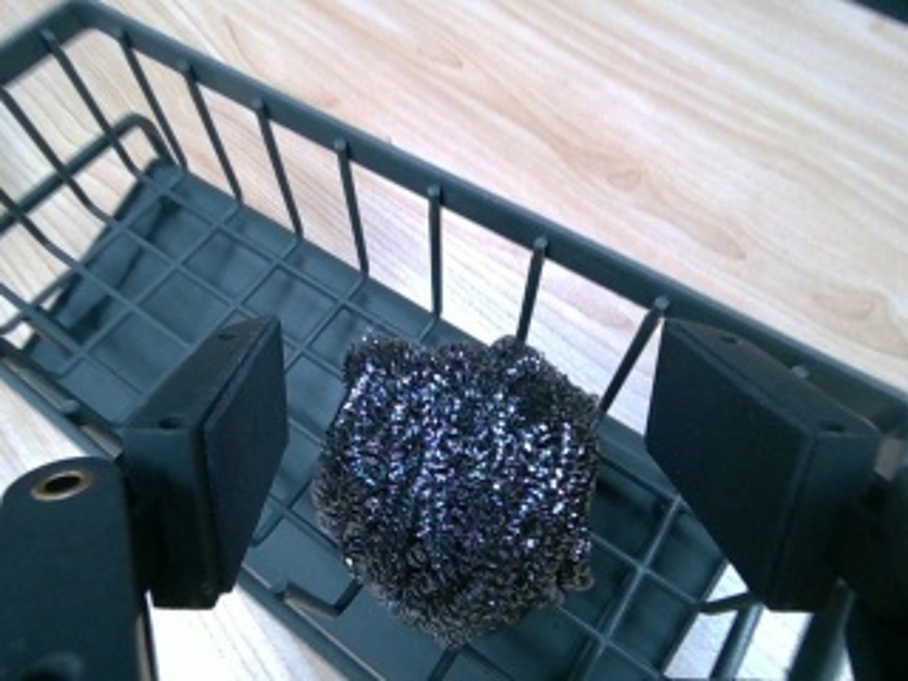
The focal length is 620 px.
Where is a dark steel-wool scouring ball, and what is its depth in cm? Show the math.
Location: (458, 458)
Edges: (455, 344), (455, 645)
Apparent span = 645 - 344 = 301 px
True span: about 5.8 cm
Distance from the camera = focal length * true span / apparent span = 620 * 5.8 / 301 = 11.9 cm
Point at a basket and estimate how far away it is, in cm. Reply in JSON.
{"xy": [126, 242], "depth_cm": 22.0}
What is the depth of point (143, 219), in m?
0.220
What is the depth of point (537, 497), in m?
0.111
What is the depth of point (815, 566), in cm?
7.1
